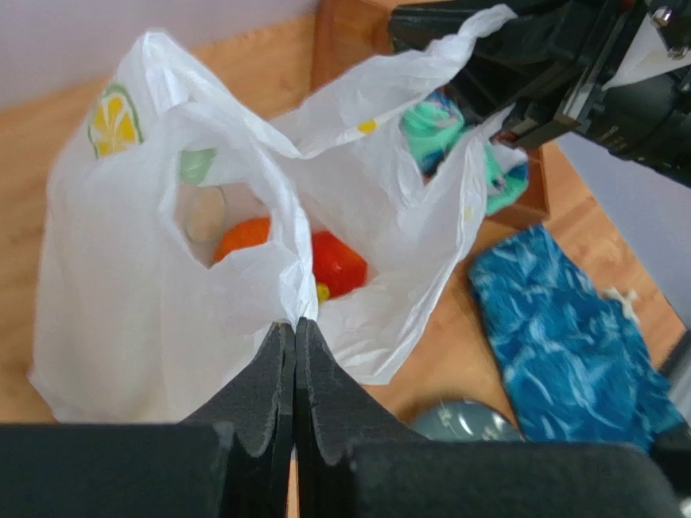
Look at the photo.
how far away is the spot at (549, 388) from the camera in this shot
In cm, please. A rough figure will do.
Maybe 66 cm.
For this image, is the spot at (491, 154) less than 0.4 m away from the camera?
No
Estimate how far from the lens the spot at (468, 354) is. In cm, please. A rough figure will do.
Close to 65 cm.
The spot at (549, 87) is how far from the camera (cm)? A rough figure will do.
24 cm, roughly.
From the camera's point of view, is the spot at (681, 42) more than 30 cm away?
No
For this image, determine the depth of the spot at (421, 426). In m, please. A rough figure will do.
Estimated at 0.56 m.
